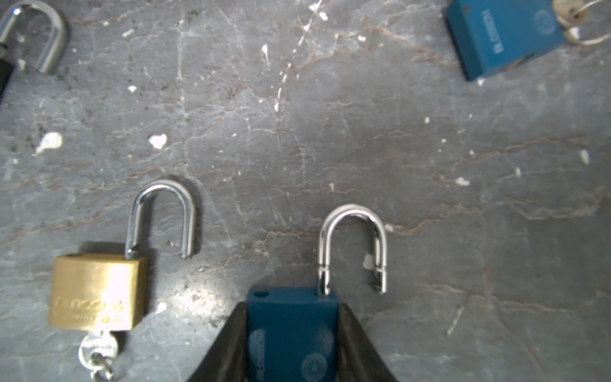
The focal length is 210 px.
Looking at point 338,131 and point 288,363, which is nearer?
point 288,363

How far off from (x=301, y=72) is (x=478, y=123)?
0.087 metres

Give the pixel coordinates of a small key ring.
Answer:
[585, 36]

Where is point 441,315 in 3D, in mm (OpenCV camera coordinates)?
(69, 53, 98)

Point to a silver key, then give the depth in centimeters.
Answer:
[98, 346], 9.5 centimeters

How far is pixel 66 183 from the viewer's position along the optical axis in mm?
101

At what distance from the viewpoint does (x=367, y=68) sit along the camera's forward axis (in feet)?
0.336

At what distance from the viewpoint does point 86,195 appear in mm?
101

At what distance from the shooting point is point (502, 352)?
0.318 feet

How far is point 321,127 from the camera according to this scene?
0.101 meters

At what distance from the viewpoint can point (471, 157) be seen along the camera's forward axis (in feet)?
0.330

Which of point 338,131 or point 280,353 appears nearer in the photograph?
point 280,353

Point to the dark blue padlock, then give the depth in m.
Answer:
[293, 314], 0.084 m

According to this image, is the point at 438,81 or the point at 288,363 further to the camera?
the point at 438,81

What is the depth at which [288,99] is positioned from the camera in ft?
0.334

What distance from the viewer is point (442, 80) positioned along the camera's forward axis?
0.102 metres

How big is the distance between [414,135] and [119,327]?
15.3 centimetres

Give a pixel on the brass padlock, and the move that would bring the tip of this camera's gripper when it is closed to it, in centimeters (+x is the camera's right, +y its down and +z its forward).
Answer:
(95, 290), offset (-8.1, -1.1, -0.5)

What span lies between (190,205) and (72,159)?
0.061 meters

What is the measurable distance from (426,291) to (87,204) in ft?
0.533

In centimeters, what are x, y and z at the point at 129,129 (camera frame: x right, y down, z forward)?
(-7.7, -2.8, 10.2)
